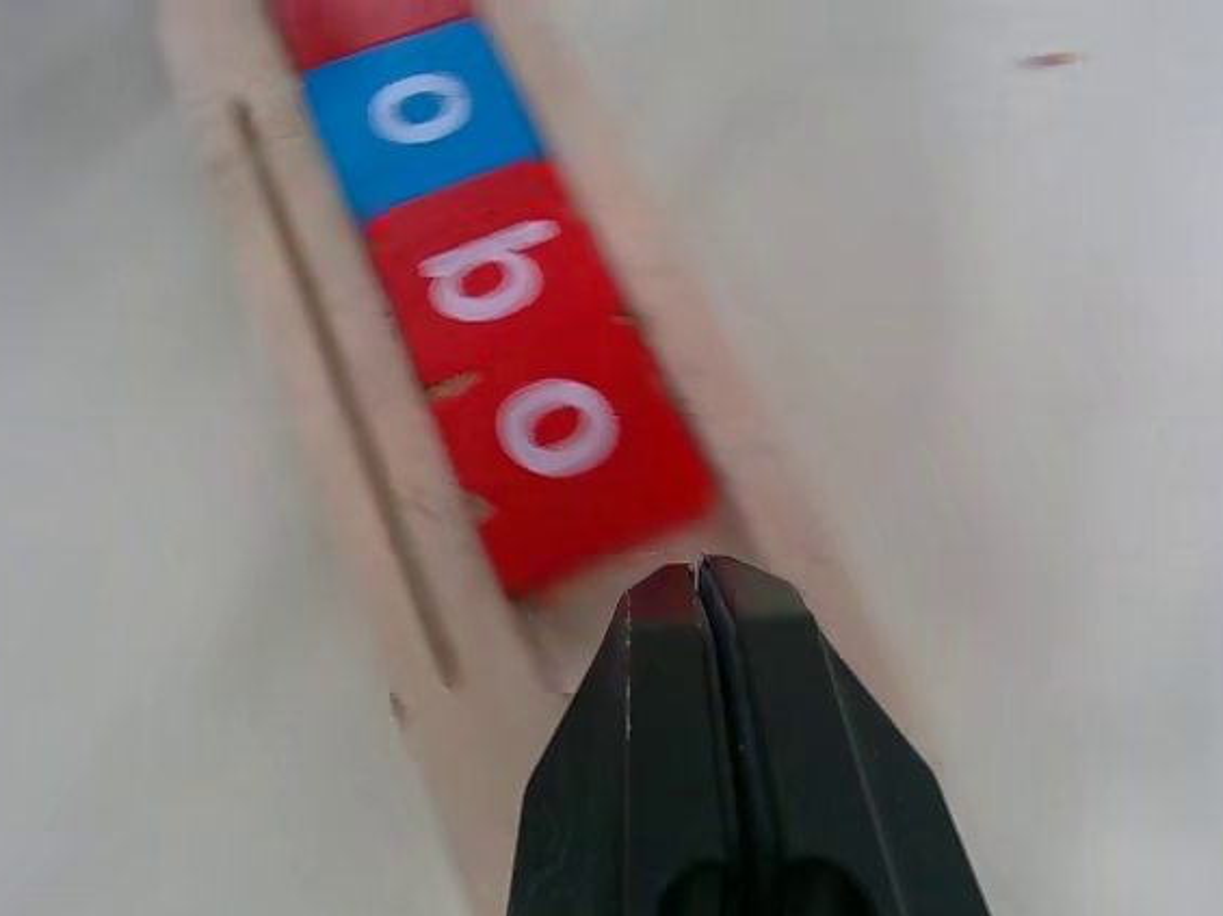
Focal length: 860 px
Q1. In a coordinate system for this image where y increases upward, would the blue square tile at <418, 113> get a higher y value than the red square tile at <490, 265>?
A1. Yes

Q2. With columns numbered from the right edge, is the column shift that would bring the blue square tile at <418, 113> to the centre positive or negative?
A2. Negative

